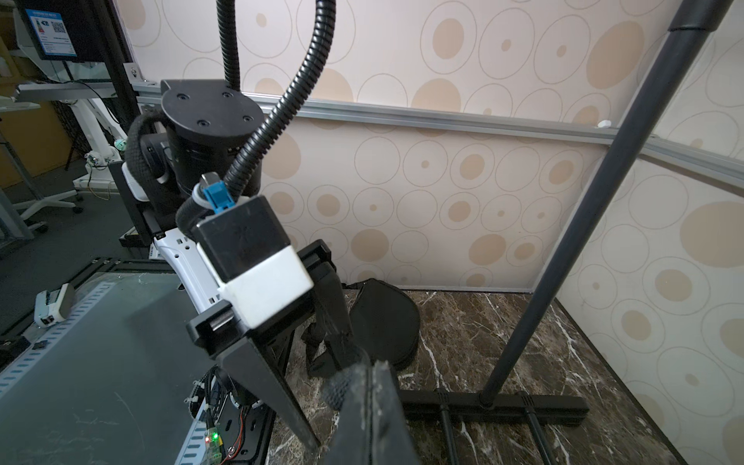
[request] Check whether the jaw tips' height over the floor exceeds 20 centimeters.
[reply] Yes
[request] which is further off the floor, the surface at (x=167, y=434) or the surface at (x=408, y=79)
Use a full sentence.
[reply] The one that's higher is the surface at (x=408, y=79).
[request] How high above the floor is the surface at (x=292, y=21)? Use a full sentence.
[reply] The surface at (x=292, y=21) is 53.9 centimeters above the floor.
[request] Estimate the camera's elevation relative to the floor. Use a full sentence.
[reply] The camera is 51.1 centimeters above the floor.
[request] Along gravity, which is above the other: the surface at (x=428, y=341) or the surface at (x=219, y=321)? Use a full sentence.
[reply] Of the surface at (x=428, y=341) and the surface at (x=219, y=321), the surface at (x=219, y=321) is higher.
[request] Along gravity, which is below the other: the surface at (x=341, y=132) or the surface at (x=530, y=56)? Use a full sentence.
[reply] The one that's lower is the surface at (x=341, y=132).
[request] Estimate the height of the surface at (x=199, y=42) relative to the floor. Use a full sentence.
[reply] The surface at (x=199, y=42) is 49.7 centimeters above the floor.
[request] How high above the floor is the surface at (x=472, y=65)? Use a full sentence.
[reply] Relative to the floor, the height of the surface at (x=472, y=65) is 50.6 centimeters.
